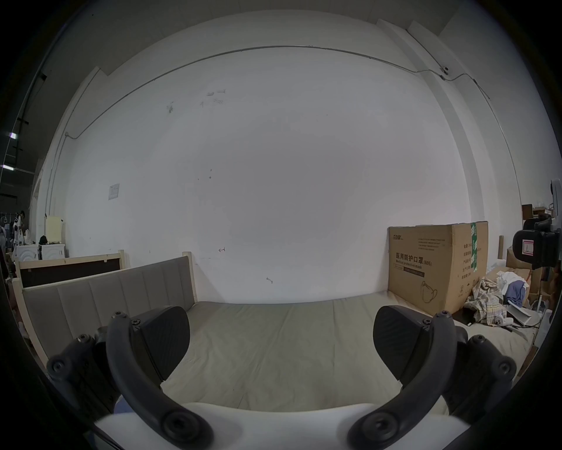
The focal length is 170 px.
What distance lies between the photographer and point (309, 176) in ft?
3.74

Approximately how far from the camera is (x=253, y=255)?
1.13 m

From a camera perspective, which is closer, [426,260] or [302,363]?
[302,363]

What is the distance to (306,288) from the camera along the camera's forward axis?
111.2 cm

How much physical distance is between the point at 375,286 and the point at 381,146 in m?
1.12

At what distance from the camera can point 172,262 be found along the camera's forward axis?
2.911ft

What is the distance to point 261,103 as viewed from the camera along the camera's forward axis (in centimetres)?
117.8

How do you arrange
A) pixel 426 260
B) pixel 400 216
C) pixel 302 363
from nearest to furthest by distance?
pixel 302 363 < pixel 426 260 < pixel 400 216

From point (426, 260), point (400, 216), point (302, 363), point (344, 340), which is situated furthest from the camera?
point (400, 216)

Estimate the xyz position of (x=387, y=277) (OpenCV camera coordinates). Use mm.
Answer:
(834, 404, 1093)

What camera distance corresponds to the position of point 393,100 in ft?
3.69

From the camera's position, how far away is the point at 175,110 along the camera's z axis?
1.21 meters

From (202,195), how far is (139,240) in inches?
31.17

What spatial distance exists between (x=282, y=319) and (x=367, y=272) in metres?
0.71

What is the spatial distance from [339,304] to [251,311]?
0.58m

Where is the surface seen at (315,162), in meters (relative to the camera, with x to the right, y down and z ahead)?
(0.246, -0.462, 1.141)

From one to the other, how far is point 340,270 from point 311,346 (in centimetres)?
63.2

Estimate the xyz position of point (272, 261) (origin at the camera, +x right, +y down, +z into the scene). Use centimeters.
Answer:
(-6.2, 24.8, 112.7)

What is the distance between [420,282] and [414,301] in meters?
0.14

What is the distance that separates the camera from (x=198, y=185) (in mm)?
1166

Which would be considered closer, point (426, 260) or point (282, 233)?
point (426, 260)

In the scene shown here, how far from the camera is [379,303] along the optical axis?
2.895 feet

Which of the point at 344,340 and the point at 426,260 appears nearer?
the point at 344,340
